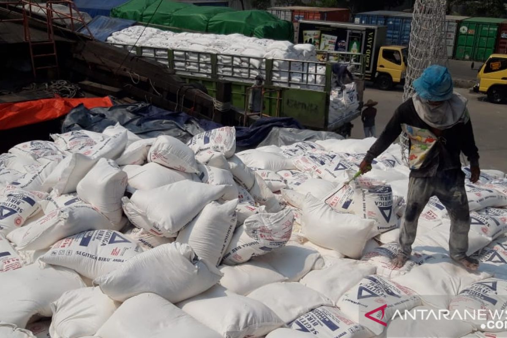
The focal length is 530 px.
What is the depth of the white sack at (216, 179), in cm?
390.2
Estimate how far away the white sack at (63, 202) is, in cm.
355.3
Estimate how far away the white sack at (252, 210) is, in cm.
356.2
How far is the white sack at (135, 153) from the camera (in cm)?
406.2
